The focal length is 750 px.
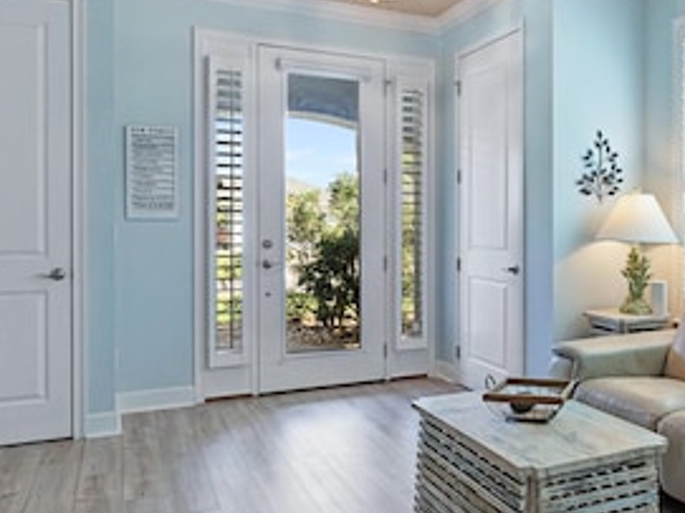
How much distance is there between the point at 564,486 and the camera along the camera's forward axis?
2.15m

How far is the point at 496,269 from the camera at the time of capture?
480 cm

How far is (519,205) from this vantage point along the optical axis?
447cm

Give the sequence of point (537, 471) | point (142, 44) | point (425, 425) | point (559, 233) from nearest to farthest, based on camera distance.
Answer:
point (537, 471) < point (425, 425) < point (559, 233) < point (142, 44)

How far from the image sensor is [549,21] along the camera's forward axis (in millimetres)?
4127

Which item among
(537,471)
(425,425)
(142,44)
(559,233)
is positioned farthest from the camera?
(142,44)

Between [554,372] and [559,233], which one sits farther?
[559,233]

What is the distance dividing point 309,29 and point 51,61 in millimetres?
1666

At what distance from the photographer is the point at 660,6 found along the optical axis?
410 cm

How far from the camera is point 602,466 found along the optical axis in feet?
7.09

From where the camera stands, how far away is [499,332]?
15.6ft

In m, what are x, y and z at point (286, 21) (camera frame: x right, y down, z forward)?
(-0.33, -1.60, 5.38)

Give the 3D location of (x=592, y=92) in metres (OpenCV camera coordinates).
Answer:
(1.45, -0.96, 4.15)

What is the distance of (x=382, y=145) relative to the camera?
18.2ft

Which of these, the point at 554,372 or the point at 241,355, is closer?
the point at 554,372

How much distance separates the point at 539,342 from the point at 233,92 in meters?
2.61

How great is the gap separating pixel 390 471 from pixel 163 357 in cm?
209

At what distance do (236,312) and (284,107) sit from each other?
1420 millimetres

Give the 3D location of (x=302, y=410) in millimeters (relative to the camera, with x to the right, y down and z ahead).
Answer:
(-208, 966, 4885)

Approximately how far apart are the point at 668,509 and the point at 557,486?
1152 mm

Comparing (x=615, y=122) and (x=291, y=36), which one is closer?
(x=615, y=122)

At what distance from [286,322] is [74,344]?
1.35 metres

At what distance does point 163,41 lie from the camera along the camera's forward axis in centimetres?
519
